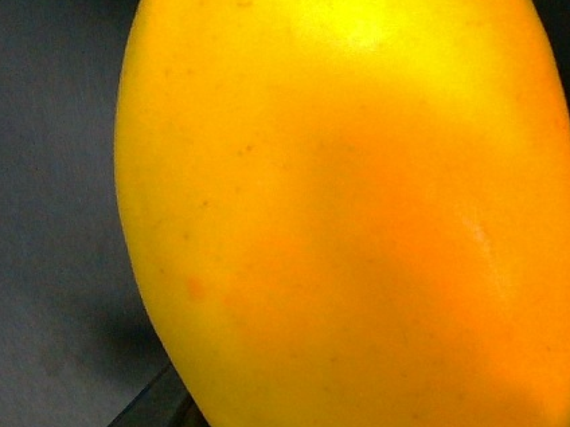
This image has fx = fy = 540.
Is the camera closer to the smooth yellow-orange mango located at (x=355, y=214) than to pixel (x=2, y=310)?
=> Yes
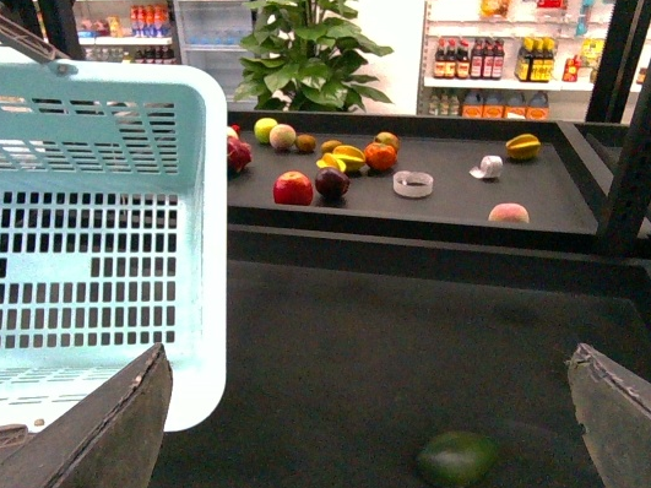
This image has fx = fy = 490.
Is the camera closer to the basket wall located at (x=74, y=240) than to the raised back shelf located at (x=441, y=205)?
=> Yes
